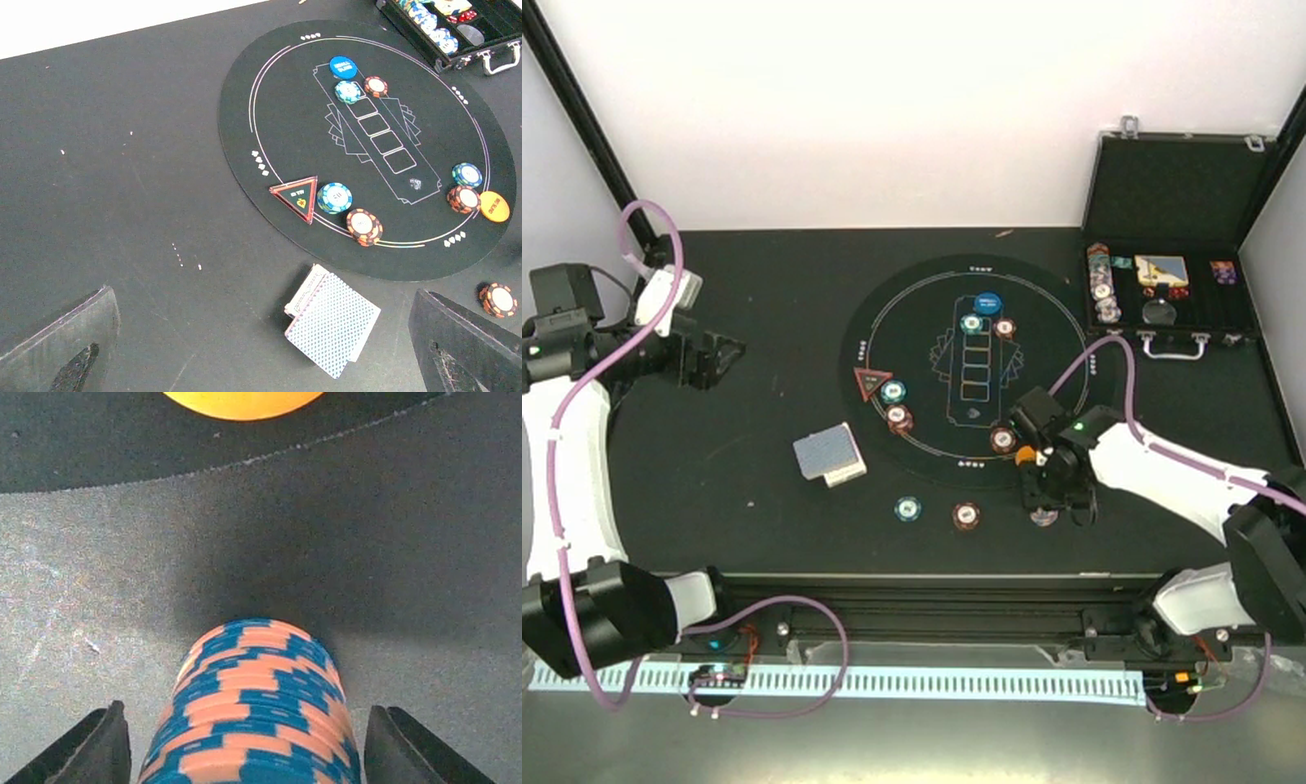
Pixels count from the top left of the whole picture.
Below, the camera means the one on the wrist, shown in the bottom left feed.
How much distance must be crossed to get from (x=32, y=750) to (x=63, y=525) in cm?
6.4

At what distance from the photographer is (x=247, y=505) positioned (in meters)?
0.108

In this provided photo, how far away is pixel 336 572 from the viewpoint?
0.375ft

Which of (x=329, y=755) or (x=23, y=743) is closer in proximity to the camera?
(x=329, y=755)

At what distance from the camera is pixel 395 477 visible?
106 millimetres

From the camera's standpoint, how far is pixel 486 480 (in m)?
0.106

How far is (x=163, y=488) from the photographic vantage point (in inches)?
4.23

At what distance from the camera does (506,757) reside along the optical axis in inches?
5.25

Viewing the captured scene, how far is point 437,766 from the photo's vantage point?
0.229 ft

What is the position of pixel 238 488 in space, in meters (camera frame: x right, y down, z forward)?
(-0.005, -0.021, 0.107)

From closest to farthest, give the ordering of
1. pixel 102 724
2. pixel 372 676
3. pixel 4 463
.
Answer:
pixel 102 724 → pixel 4 463 → pixel 372 676

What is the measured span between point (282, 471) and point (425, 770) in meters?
0.063

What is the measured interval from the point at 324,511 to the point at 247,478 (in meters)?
0.018

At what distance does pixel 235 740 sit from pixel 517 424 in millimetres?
81

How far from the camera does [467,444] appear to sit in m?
0.103

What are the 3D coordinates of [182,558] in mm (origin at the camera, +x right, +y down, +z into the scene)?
(-18, -7, 113)

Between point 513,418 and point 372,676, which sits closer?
point 513,418

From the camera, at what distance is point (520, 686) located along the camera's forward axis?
0.125m

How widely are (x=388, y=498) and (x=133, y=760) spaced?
9.2cm

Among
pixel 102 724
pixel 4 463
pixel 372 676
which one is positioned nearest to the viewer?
pixel 102 724

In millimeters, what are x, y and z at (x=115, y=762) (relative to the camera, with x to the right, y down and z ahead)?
(-25, 29, 86)
